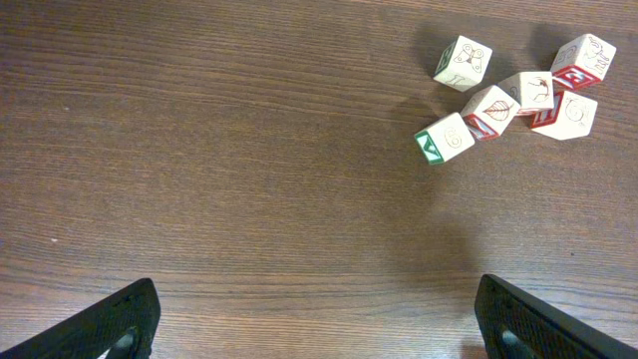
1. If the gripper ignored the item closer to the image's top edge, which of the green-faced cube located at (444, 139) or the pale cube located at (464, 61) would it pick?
the green-faced cube
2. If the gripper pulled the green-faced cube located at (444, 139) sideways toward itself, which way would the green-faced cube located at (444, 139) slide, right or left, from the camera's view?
left
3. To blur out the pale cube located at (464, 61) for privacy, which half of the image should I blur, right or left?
right
